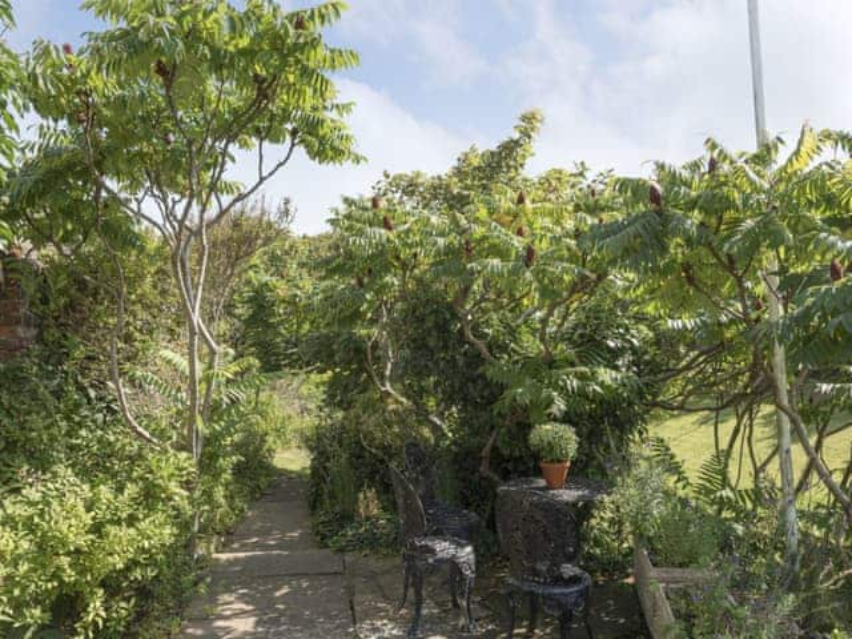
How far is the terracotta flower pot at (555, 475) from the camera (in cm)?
524.6
